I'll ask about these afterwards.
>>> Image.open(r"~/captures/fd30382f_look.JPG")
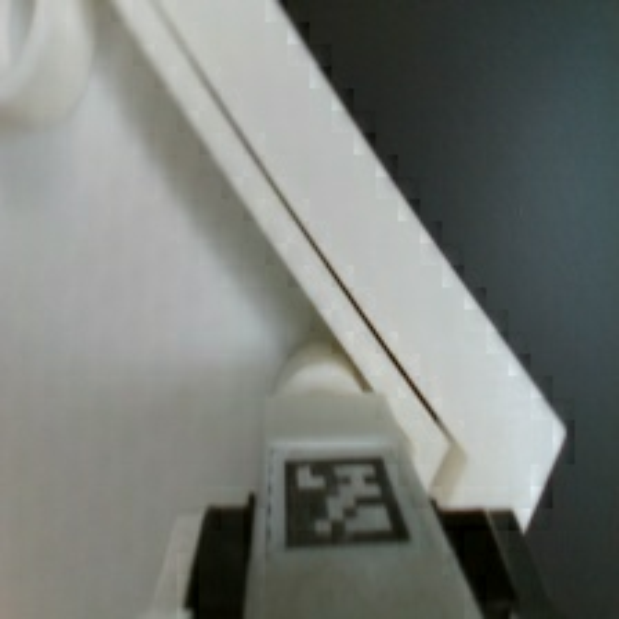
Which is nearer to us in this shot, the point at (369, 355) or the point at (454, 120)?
The point at (369, 355).
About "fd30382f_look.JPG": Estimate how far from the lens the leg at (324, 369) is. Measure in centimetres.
13.1 cm.
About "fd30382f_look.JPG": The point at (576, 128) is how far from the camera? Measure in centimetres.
14.4 cm.
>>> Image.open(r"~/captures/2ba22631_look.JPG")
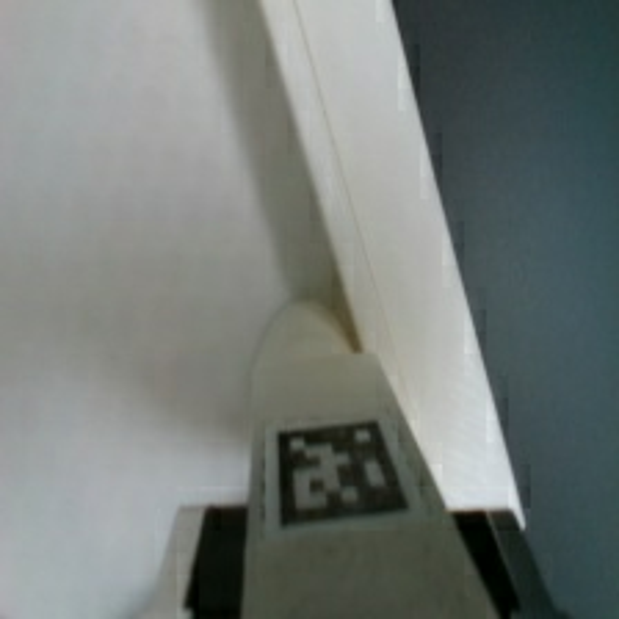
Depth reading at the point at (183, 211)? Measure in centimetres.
12.9 cm.
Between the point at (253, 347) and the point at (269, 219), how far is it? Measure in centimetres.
2.3 cm.
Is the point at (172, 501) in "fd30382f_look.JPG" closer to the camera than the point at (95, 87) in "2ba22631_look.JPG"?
No.
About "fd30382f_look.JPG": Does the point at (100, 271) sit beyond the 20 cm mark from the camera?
No.
